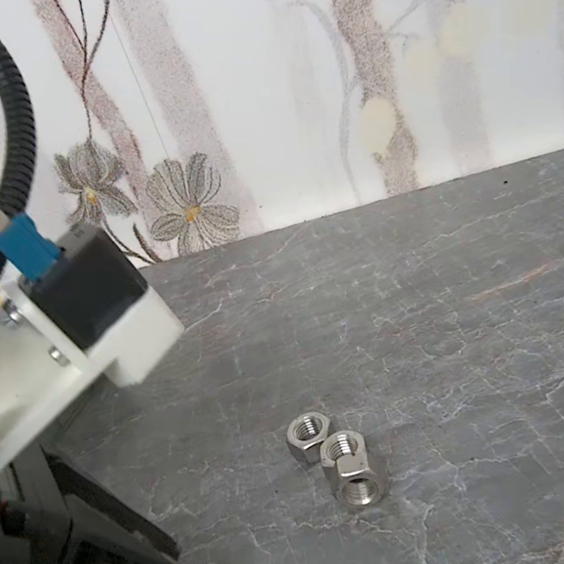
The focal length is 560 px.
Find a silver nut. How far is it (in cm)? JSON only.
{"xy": [358, 475], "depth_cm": 26.3}
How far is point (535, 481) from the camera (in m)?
0.251
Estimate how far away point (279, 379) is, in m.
0.376
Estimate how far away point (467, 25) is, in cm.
44.6
